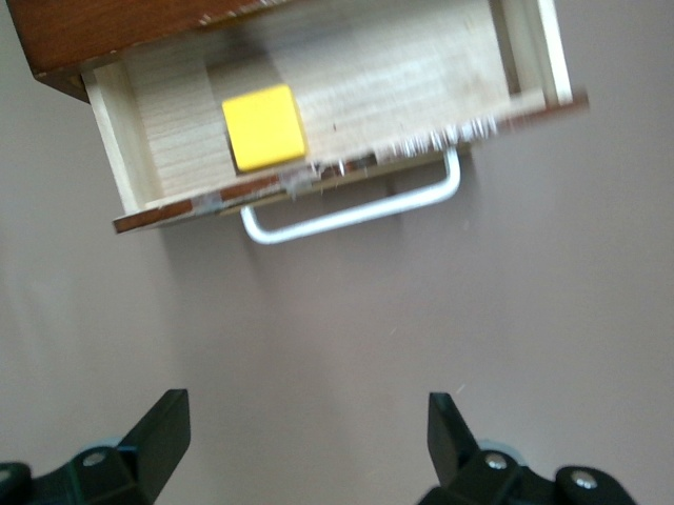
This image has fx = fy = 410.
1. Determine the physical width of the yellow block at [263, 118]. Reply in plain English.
5 cm or so.
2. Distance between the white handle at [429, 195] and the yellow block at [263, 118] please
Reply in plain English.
They're about 13 cm apart.
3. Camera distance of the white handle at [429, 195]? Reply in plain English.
Roughly 29 cm from the viewpoint.
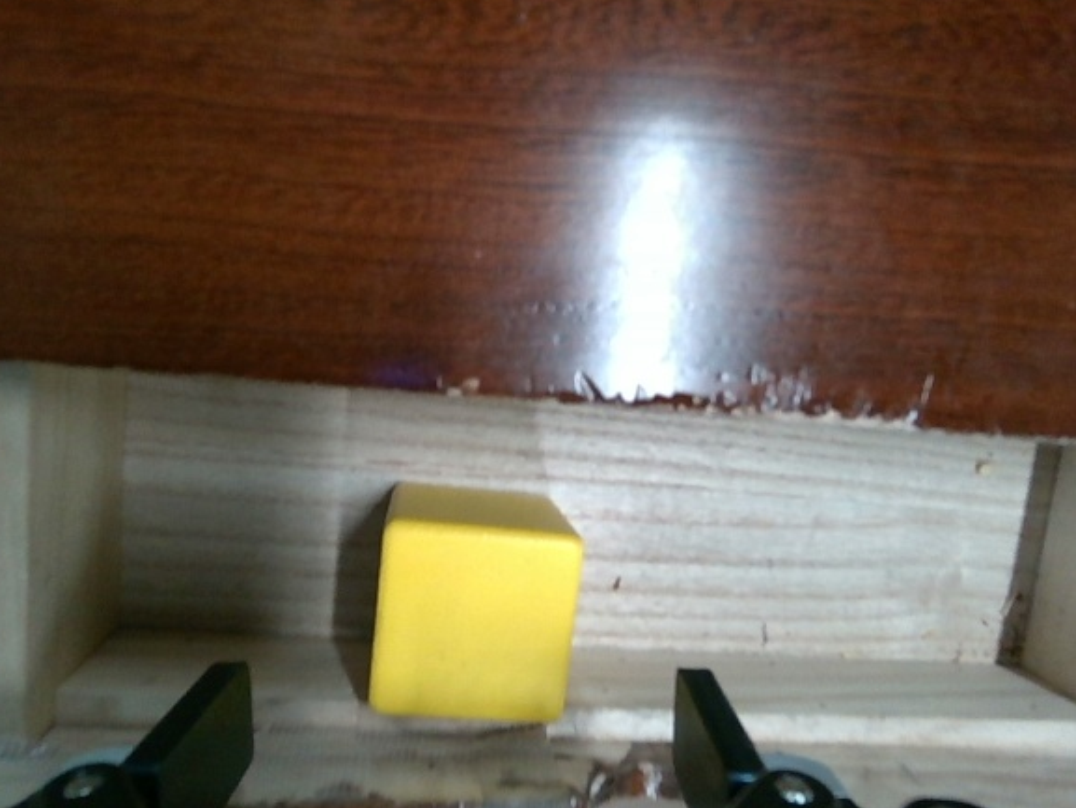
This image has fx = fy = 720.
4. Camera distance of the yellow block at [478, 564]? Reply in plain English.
Roughly 18 cm from the viewpoint.
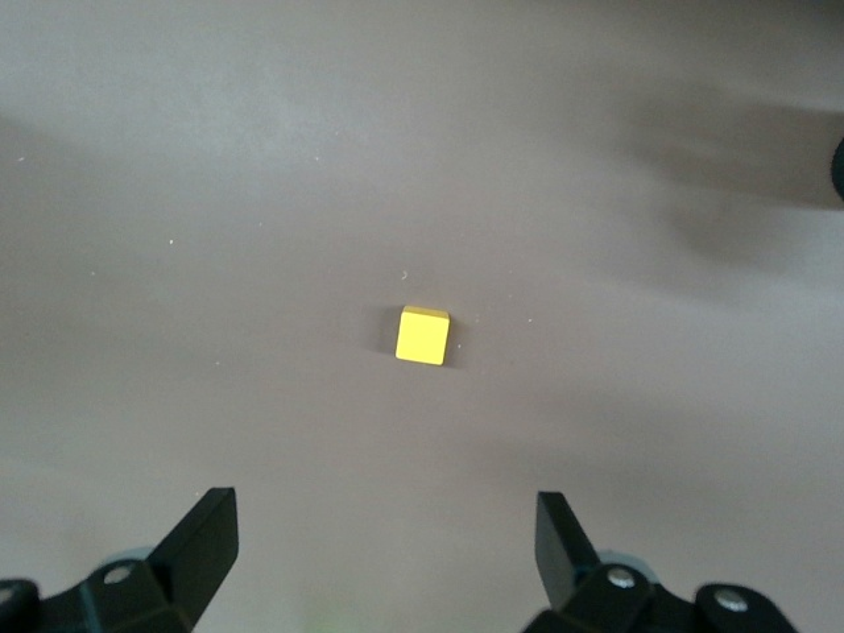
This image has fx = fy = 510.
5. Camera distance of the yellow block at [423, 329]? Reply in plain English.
Roughly 54 cm from the viewpoint.
